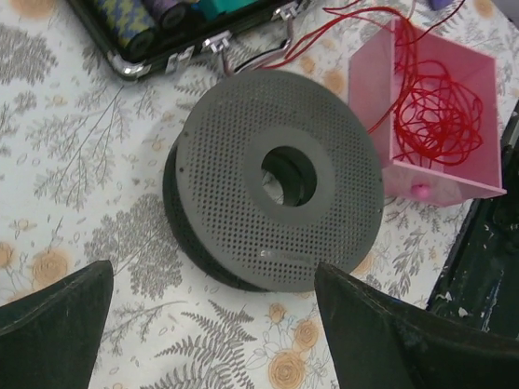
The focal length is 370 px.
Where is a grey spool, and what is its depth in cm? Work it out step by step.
Pixel: (275, 121)
Opposite edges: (165, 174), (382, 187)
Span in pixels = sqrt((382 - 165)^2 + (187 - 174)^2) = 217 px
True span: about 20.5 cm
Distance = focal length * true span / span in pixels = 370 * 20.5 / 217 = 35.0 cm
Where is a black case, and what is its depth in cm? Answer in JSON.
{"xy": [211, 37], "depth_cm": 35.0}
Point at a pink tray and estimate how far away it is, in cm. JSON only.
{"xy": [441, 185], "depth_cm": 38.3}
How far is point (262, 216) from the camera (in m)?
0.300
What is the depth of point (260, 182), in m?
0.306
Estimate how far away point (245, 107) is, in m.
0.312
